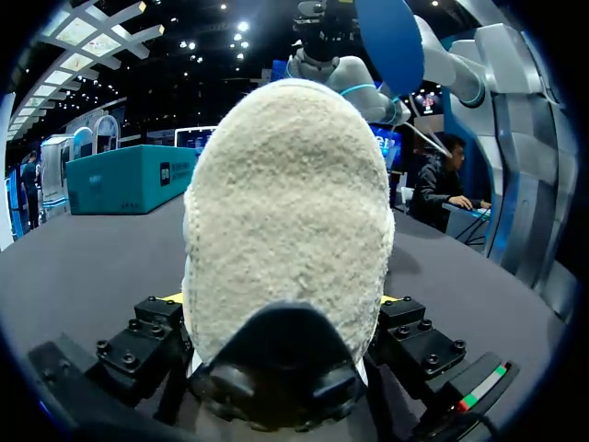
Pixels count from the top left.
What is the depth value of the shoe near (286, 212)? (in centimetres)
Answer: 4.5
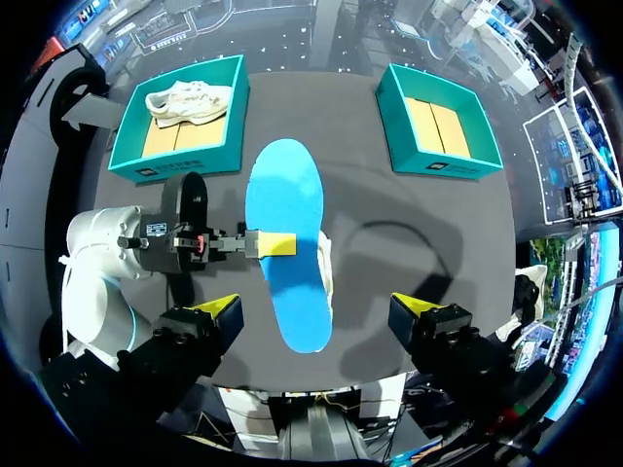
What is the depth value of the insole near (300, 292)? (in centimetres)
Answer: 20.8
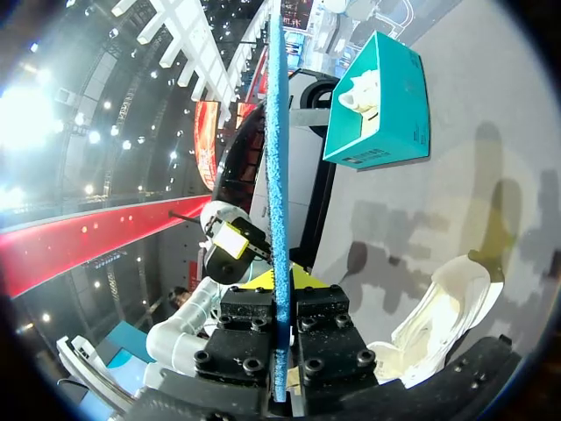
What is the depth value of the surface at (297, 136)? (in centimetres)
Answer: 251.9
